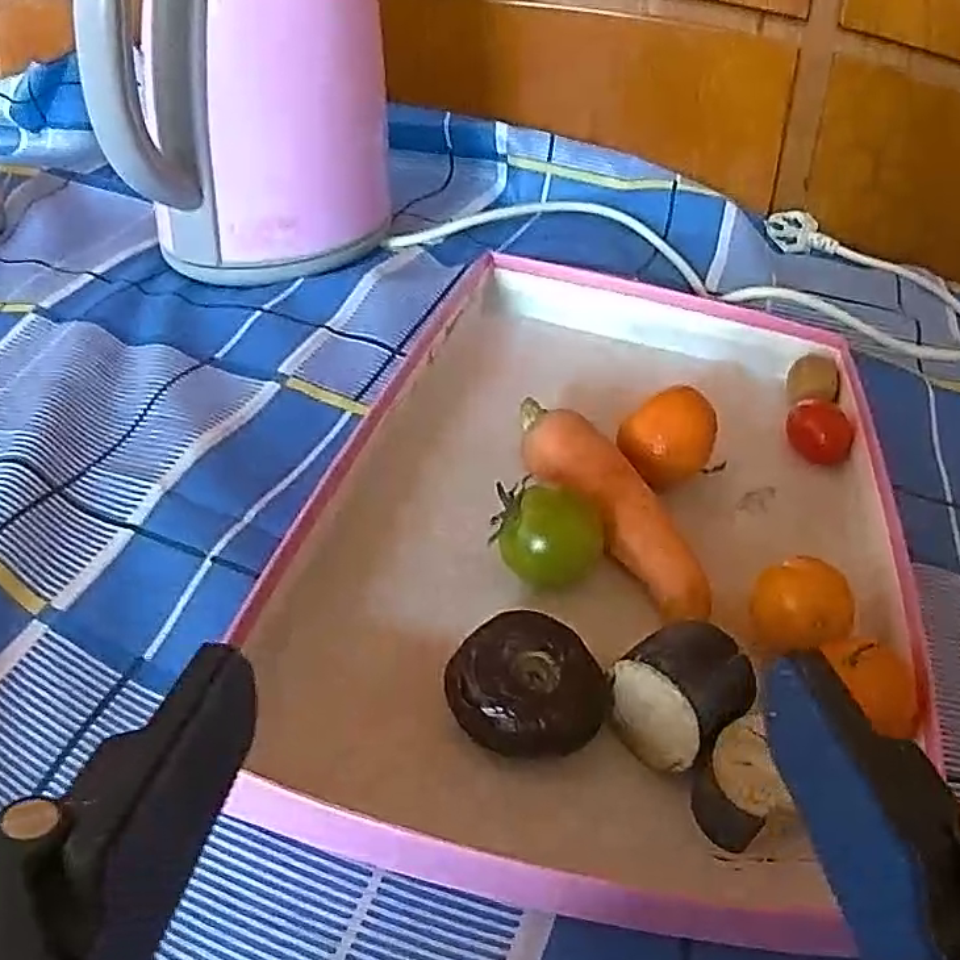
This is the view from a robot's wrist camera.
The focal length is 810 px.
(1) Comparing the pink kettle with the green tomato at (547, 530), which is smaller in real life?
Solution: the green tomato
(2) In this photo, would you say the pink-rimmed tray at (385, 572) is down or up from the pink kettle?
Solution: down
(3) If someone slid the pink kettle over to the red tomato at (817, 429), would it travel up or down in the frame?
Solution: down
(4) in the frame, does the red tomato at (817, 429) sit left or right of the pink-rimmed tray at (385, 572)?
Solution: right
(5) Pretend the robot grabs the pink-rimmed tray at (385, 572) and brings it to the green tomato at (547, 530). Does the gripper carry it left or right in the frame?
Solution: right
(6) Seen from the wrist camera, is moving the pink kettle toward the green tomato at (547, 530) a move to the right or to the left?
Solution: right
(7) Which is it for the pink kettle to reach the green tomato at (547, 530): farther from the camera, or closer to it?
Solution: closer
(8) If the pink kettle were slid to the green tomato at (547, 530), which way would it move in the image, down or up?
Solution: down
